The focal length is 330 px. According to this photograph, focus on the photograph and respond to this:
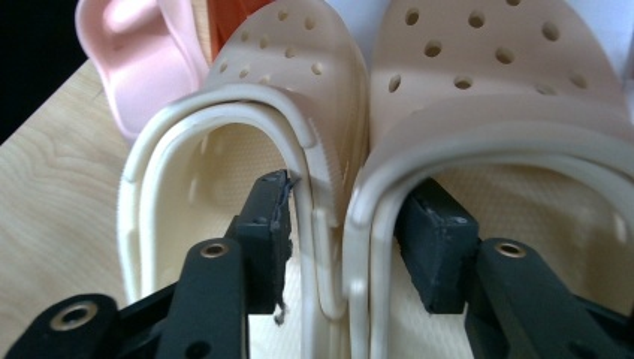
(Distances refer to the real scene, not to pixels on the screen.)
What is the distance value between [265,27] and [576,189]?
0.15 m

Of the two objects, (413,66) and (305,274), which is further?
(413,66)

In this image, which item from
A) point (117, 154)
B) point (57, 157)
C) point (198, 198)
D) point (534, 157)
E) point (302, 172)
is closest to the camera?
point (534, 157)

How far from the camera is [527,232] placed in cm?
10.4

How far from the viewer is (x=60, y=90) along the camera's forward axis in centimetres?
36.7

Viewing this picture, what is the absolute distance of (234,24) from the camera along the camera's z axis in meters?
0.20

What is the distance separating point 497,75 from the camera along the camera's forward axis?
4.10 inches

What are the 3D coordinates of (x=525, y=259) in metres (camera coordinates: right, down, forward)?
(0.043, 0.016, 0.066)

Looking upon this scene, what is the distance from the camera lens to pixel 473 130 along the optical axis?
7.2 centimetres

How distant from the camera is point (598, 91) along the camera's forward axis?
0.10m

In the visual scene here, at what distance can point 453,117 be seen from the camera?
7.9 cm

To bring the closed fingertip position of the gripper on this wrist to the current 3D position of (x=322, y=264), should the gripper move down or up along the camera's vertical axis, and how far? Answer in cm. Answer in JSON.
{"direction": "down", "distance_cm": 1.8}

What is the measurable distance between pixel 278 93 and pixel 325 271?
5.4 cm

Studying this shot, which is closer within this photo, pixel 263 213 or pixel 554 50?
pixel 263 213

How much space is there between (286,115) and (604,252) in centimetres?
9.8

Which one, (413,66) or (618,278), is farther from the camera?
(413,66)

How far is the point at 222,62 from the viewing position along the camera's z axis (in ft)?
0.53

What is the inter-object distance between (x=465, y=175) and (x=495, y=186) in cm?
1.0

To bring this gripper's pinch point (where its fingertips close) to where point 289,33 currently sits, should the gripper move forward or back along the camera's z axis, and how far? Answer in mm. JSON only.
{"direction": "forward", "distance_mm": 45}

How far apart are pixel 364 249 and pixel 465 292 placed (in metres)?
0.03

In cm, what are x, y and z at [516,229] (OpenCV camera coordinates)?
(6.6, 1.7, 10.6)

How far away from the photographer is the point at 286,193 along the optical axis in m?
0.09

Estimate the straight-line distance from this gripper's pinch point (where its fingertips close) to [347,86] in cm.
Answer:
5.3

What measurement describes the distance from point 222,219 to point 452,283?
0.411 feet

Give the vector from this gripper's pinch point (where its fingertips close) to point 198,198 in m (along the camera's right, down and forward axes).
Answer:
(-0.068, 0.003, 0.050)

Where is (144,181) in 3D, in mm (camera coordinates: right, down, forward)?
(-62, 1, 117)

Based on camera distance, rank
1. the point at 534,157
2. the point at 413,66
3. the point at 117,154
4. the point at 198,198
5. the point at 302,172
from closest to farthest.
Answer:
the point at 534,157, the point at 302,172, the point at 413,66, the point at 198,198, the point at 117,154
